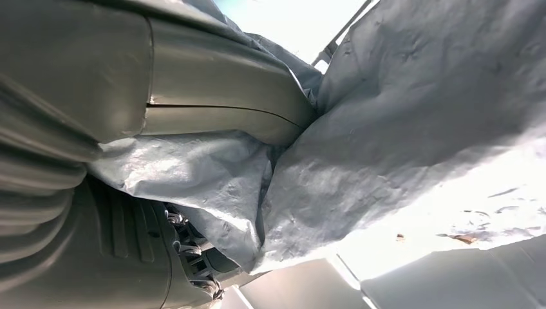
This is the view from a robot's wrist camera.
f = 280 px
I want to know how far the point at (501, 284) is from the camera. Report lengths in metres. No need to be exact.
2.3 m
